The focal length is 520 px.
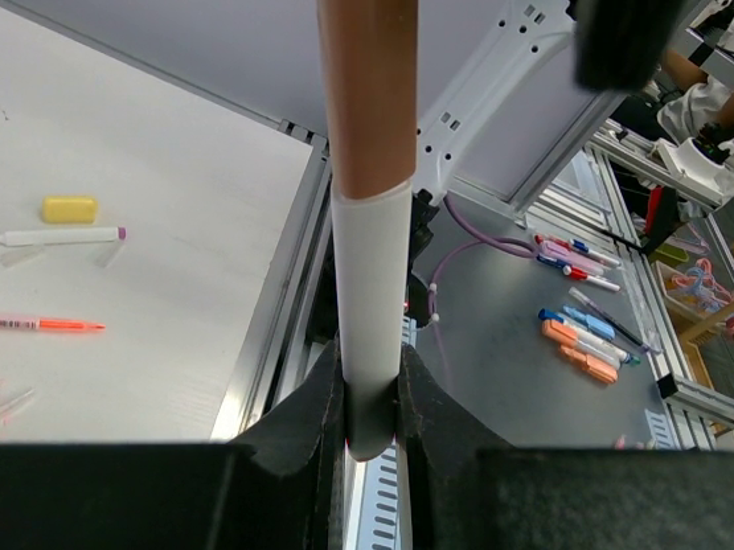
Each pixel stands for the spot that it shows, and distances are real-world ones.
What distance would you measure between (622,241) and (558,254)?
23.7 cm

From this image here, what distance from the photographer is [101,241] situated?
47.6 cm

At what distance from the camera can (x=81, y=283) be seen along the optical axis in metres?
0.443

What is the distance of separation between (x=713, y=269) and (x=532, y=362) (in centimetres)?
198.4

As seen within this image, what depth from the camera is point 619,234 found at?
953 millimetres

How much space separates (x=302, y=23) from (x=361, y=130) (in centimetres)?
71.1

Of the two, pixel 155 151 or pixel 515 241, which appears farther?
pixel 515 241

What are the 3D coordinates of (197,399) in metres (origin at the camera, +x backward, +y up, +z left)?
(-0.421, -0.102, 0.138)

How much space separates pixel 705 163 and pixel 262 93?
3.540 feet

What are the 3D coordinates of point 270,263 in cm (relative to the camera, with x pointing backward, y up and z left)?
(-54.9, 1.2, 10.2)

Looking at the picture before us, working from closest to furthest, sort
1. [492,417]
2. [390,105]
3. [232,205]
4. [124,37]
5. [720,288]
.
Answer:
[390,105]
[492,417]
[232,205]
[124,37]
[720,288]

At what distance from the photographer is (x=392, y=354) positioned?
109mm

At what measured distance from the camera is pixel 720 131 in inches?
47.67

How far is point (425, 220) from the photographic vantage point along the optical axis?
1.523 feet

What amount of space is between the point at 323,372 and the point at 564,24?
1.304 feet

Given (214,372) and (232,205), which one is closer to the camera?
(214,372)

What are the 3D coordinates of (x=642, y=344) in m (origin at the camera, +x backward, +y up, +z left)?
(-0.737, -0.102, -0.404)

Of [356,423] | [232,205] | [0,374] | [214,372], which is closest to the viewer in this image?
[356,423]

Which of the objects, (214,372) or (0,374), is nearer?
(0,374)

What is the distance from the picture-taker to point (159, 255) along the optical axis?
19.49 inches

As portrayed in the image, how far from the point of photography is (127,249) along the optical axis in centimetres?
48.5

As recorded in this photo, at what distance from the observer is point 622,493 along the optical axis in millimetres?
31

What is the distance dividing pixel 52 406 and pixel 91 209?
0.189 m
